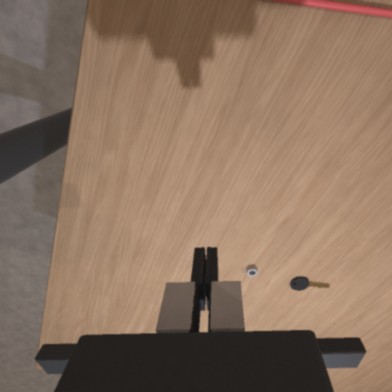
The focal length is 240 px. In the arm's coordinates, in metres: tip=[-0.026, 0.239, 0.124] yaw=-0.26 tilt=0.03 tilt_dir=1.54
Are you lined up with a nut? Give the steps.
Nut: pixel (252, 270)
Spot straight below the gripper: (213, 170)
Offset right in the image ~ 0.045 m
Offset up in the image ~ -0.140 m
Image right, in the arm's axes = (cos(yaw), sin(yaw)) = (cos(-0.26), sin(-0.26)) = (0.966, -0.257)
Image up, in the arm's axes = (-sin(yaw), cos(yaw)) = (0.257, 0.966)
Move = offset right * image right + offset up * image up = 0.045 * (0.966, -0.257) + (-0.140) * (0.257, 0.966) = (0.007, -0.147) m
Target = tip + move = (-0.026, 0.239) + (0.007, -0.147) = (-0.019, 0.092) m
Length of the move = sqrt(0.007**2 + (-0.147)**2) = 0.147 m
Lined up (within 0.02 m)? 0.147 >= 0.02, so no
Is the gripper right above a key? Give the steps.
Key: pixel (304, 283)
Spot straight below the gripper: (213, 170)
Offset right in the image ~ 0.119 m
Offset up in the image ~ -0.171 m
Image right, in the arm's axes = (cos(yaw), sin(yaw)) = (cos(-0.26), sin(-0.26)) = (0.966, -0.257)
Image up, in the arm's axes = (-sin(yaw), cos(yaw)) = (0.257, 0.966)
Move = offset right * image right + offset up * image up = 0.119 * (0.966, -0.257) + (-0.171) * (0.257, 0.966) = (0.071, -0.196) m
Target = tip + move = (-0.026, 0.239) + (0.071, -0.196) = (0.045, 0.043) m
Length of the move = sqrt(0.071**2 + (-0.196)**2) = 0.208 m
Lined up (within 0.02 m)? 0.208 >= 0.02, so no
